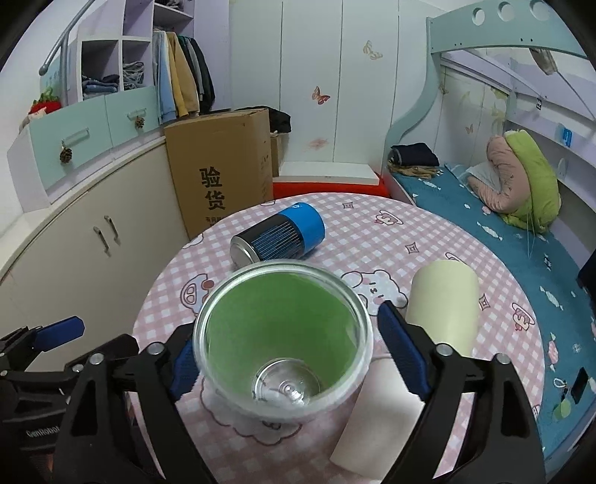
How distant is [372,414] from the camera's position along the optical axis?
0.364ft

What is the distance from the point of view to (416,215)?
40.0cm

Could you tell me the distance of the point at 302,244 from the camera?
0.272 meters

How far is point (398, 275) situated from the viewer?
279 millimetres

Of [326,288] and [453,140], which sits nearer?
[326,288]

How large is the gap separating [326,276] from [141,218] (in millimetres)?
943

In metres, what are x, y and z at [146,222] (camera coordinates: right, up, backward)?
(-0.633, 0.084, -0.816)

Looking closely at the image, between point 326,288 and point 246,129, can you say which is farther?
point 246,129

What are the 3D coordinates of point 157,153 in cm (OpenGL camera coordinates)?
(-62.1, 39.2, -82.7)

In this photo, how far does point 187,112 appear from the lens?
929mm

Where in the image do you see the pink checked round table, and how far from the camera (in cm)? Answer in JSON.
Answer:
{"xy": [428, 238], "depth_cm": 34.3}

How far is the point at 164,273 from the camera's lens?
0.282m

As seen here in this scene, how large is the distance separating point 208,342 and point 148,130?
45.33 inches

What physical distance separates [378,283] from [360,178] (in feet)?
3.885

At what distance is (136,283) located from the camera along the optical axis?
0.754 metres

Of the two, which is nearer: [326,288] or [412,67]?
[326,288]

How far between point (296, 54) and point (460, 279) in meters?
1.575

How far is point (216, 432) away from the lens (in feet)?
0.434
